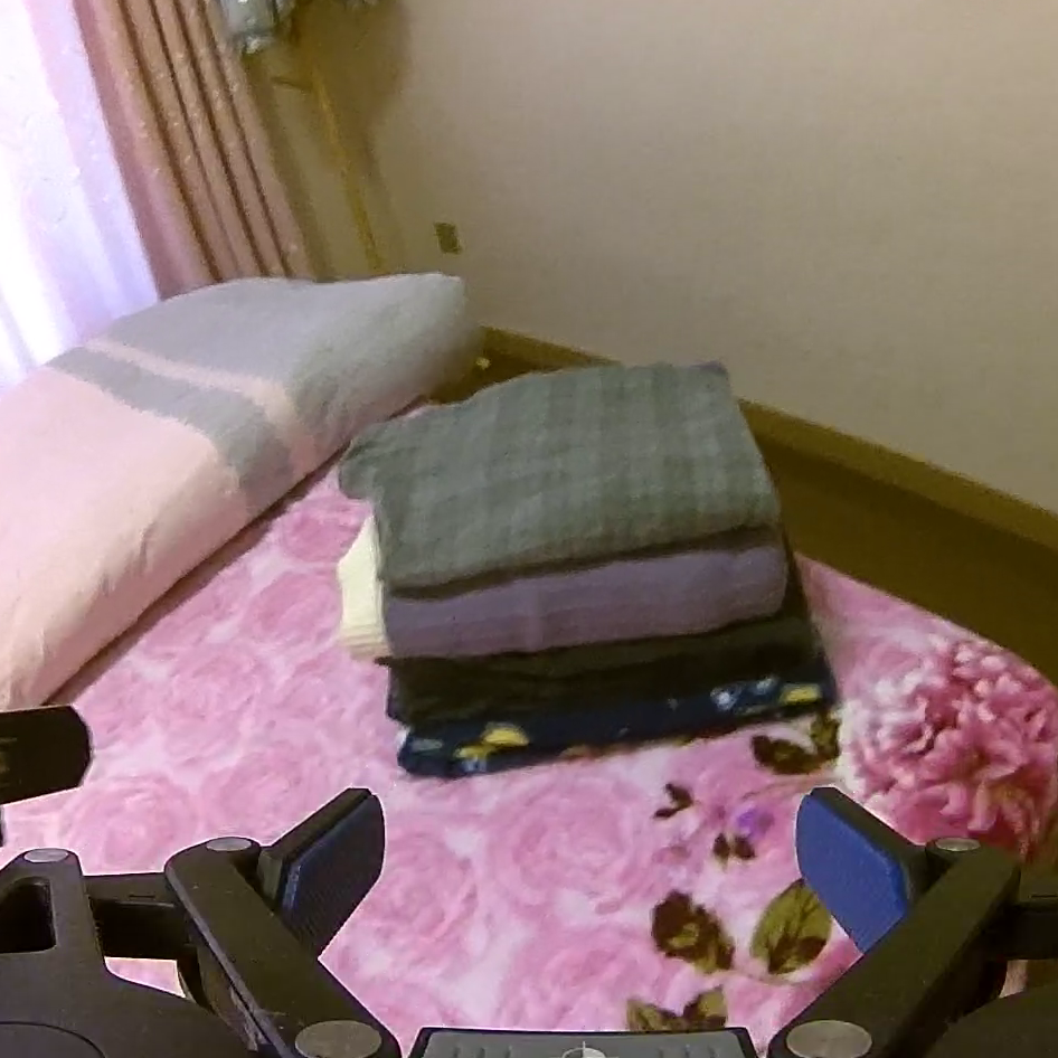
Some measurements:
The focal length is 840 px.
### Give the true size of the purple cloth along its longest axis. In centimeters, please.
25.6

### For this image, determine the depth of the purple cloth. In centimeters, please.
51.0

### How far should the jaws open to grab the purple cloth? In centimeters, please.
5.1

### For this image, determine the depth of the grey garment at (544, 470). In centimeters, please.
53.1

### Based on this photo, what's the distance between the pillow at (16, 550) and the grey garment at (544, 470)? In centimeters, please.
65.4

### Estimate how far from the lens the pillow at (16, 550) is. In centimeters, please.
78.2

